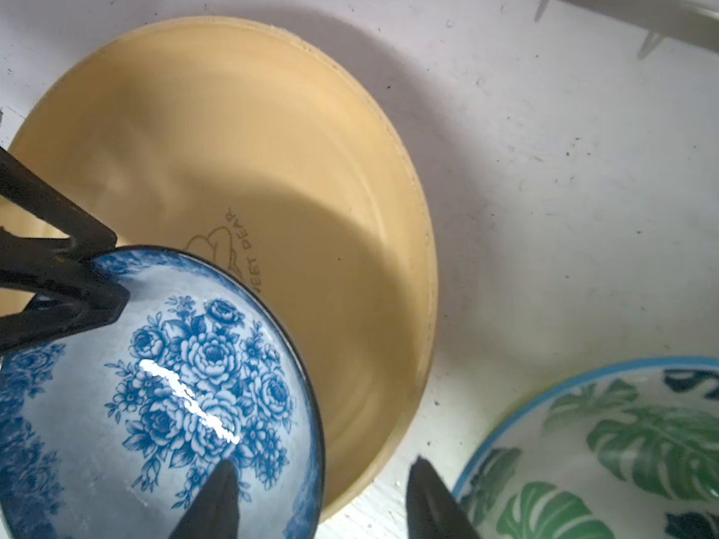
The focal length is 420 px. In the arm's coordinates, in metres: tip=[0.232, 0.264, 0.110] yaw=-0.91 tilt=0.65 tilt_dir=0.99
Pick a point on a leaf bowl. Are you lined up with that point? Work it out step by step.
Leaf bowl: pixel (682, 489)
Spot straight below the gripper: (362, 408)
Error right in the image ≈ 0.102 m
Error up in the image ≈ -0.017 m
Image right, in the arm's axes = (cos(yaw), sin(yaw)) = (cos(-0.91), sin(-0.91)) = (0.614, -0.790)
Image up, in the arm's axes = (-sin(yaw), cos(yaw)) = (0.790, 0.614)
Move = error right × image right + error up × image up = 0.102 × (0.614, -0.790) + (-0.017) × (0.790, 0.614) = (0.049, -0.091) m
New position = tip + move = (0.232, 0.264) + (0.049, -0.091) = (0.281, 0.173) m
Length of the move = √(0.049² + (-0.091)²) = 0.103 m
Lined up (within 0.02 m)? 0.103 ≥ 0.02, so no
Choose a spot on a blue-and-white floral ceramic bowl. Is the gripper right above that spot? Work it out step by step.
Blue-and-white floral ceramic bowl: pixel (125, 406)
Spot straight below the gripper: (362, 408)
Error right in the image ≈ -0.089 m
Error up in the image ≈ 0.001 m
Image right, in the arm's axes = (cos(yaw), sin(yaw)) = (cos(-0.91), sin(-0.91)) = (0.614, -0.790)
Image up, in the arm's axes = (-sin(yaw), cos(yaw)) = (0.790, 0.614)
Move = error right × image right + error up × image up = -0.089 × (0.614, -0.790) + 0.001 × (0.790, 0.614) = (-0.054, 0.071) m
New position = tip + move = (0.232, 0.264) + (-0.054, 0.071) = (0.178, 0.335) m
Length of the move = √((-0.054)² + 0.071²) = 0.089 m
Lined up (within 0.02 m)? 0.089 ≥ 0.02, so no
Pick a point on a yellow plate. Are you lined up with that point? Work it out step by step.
Yellow plate: pixel (208, 132)
Spot straight below the gripper: (362, 408)
Error right in the image ≈ -0.067 m
Error up in the image ≈ 0.109 m
Image right, in the arm's axes = (cos(yaw), sin(yaw)) = (cos(-0.91), sin(-0.91)) = (0.614, -0.790)
Image up, in the arm's axes = (-sin(yaw), cos(yaw)) = (0.790, 0.614)
Move = error right × image right + error up × image up = -0.067 × (0.614, -0.790) + 0.109 × (0.790, 0.614) = (0.045, 0.120) m
New position = tip + move = (0.232, 0.264) + (0.045, 0.120) = (0.277, 0.384) m
Length of the move = √(0.045² + 0.120²) = 0.128 m
Lined up (within 0.02 m)? 0.128 ≥ 0.02, so no
